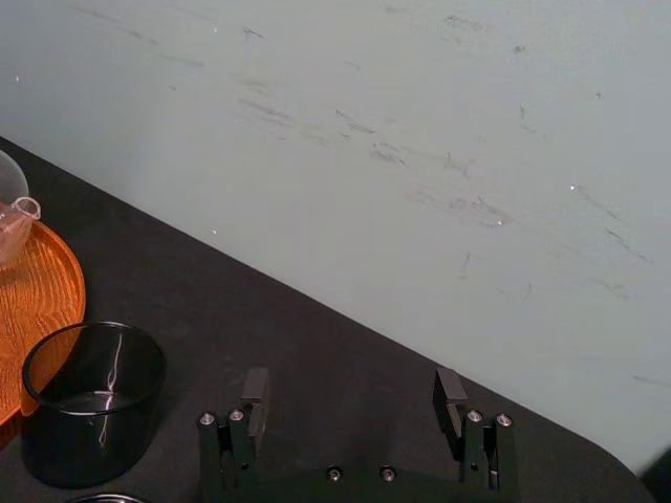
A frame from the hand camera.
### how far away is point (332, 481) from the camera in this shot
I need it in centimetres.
Depth: 12.1 centimetres.

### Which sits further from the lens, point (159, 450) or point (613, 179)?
Point (613, 179) is further.

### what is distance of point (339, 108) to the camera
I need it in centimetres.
37.7 centimetres, roughly.

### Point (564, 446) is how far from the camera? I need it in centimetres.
About 37.8 centimetres from the camera.

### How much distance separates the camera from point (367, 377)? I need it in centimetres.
Approximately 36.3 centimetres.

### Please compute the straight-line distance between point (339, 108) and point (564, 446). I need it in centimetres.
Roughly 37.5 centimetres in a straight line.

